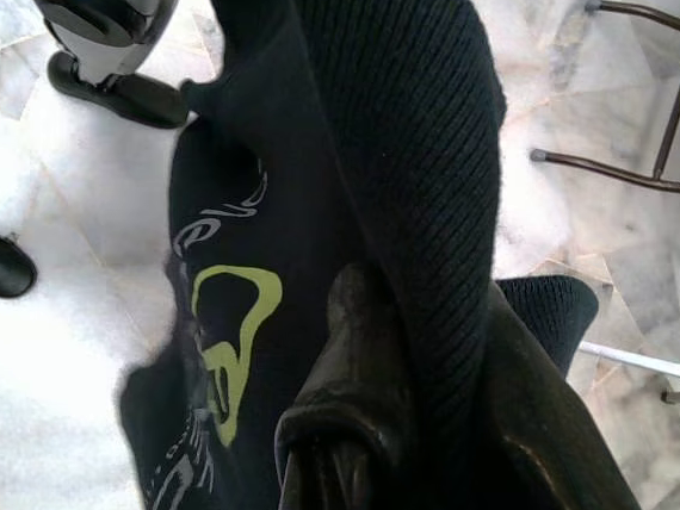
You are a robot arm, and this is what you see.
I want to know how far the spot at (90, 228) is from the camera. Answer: Its depth is about 67.9 centimeters.
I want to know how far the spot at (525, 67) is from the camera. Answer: Its depth is about 99.7 centimeters.
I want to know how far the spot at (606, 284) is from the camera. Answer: Its depth is about 107.0 centimeters.
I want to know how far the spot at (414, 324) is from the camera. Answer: Its depth is about 6.2 centimeters.
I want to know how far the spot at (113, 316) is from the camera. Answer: Its depth is about 69.0 centimeters.
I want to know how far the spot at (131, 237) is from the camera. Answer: Its depth is about 70.0 centimeters.
